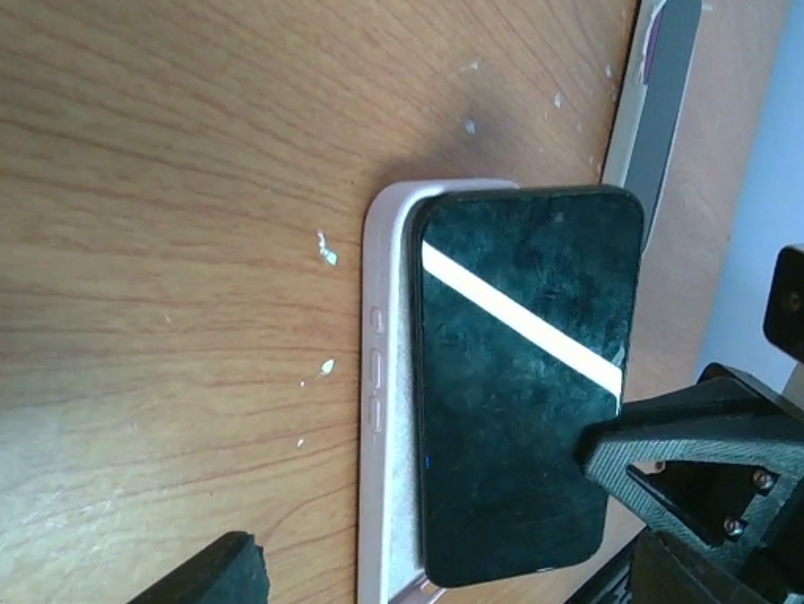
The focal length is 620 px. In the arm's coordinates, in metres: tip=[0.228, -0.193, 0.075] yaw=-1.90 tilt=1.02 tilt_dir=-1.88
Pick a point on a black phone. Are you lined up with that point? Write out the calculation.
Black phone: at (524, 272)
Going straight down, the gripper lands at: (168, 443)
Gap right in the image ≈ 0.098 m
Gap up in the image ≈ 0.017 m
Image right, in the arm's axes = (cos(yaw), sin(yaw)) = (cos(-1.90), sin(-1.90)) = (-0.323, -0.946)
Image up, in the arm's axes = (-sin(yaw), cos(yaw)) = (0.946, -0.323)
Move = gap right × image right + gap up × image up = 0.098 × (-0.323, -0.946) + 0.017 × (0.946, -0.323) = (-0.016, -0.098) m
Target = tip + move = (0.228, -0.193) + (-0.016, -0.098) = (0.212, -0.291) m
Length of the move = √((-0.016)² + (-0.098)²) = 0.099 m
Lined up (within 0.02 m)? 0.099 ≥ 0.02, so no
